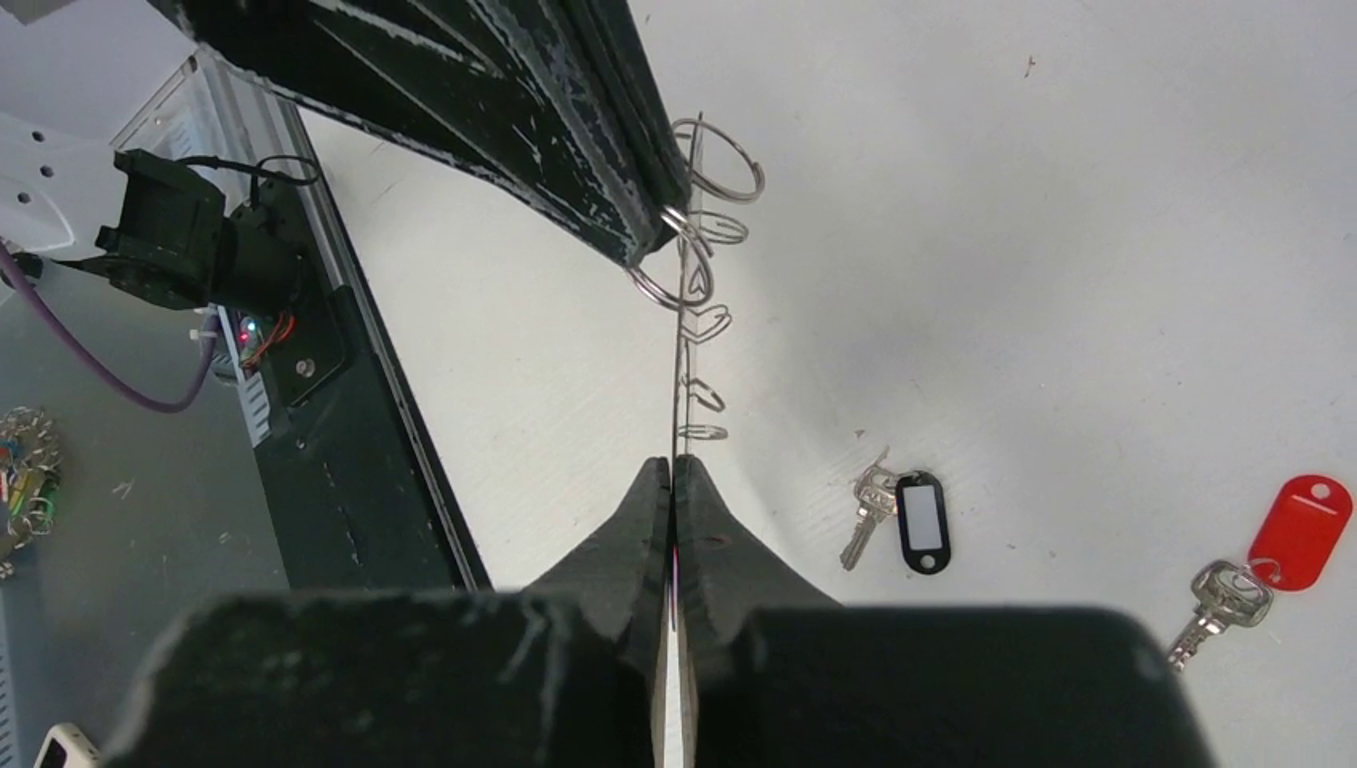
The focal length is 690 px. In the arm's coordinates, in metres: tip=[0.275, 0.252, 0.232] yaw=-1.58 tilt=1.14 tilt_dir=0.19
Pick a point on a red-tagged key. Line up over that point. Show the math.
Red-tagged key: at (1312, 508)
Going straight down, the gripper lands at: (849, 510)
Error right in the image ≈ 0.183 m
Error up in the image ≈ -0.003 m
Image right, in the arm's axes = (cos(yaw), sin(yaw)) = (cos(-1.58), sin(-1.58)) = (-0.009, -1.000)
Image up, in the arm's axes = (-sin(yaw), cos(yaw)) = (1.000, -0.009)
Move = error right × image right + error up × image up = 0.183 × (-0.009, -1.000) + (-0.003) × (1.000, -0.009) = (-0.005, -0.183) m
Target = tip + move = (0.275, 0.252) + (-0.005, -0.183) = (0.270, 0.069) m
Length of the move = √((-0.005)² + (-0.183)²) = 0.183 m
Lined up before the move (within 0.02 m)? 0.183 ≥ 0.02, so no
